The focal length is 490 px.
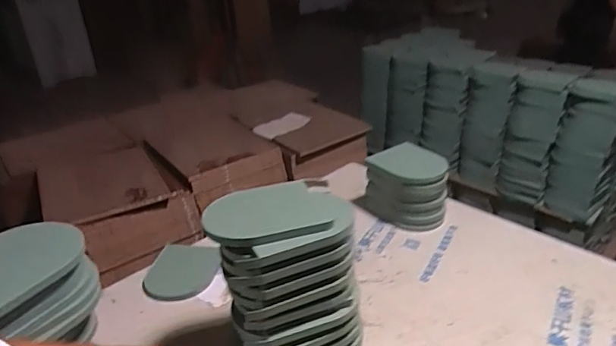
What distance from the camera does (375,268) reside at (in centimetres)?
103.9

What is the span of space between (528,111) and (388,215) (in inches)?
31.02

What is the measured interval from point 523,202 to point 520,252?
77.0cm

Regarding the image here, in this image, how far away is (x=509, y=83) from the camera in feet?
5.385

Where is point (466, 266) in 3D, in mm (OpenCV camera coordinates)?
(335, 198, 1044)

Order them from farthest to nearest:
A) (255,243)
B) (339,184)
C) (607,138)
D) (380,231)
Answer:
(607,138)
(339,184)
(380,231)
(255,243)

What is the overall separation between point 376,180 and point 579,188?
83.4cm

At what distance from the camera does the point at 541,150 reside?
5.465ft

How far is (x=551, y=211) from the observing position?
1.705 m

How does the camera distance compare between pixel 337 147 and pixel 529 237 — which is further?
pixel 337 147

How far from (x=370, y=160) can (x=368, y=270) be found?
280 mm

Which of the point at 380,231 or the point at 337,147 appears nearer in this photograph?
the point at 380,231

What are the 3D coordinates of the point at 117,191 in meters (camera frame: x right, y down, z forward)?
(-0.637, 0.062, 1.647)

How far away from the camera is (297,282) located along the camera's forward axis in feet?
2.308

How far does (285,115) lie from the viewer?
1.779m

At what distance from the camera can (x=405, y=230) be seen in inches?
44.92

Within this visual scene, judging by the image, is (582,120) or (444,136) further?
(444,136)

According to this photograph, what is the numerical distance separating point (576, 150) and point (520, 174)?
199mm

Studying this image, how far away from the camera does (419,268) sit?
1.037 meters

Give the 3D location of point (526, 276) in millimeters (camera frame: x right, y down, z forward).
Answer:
(443, 210, 999)

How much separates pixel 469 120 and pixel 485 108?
89mm

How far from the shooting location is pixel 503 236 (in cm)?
110.9

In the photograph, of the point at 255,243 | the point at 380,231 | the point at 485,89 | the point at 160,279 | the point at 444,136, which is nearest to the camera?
the point at 255,243
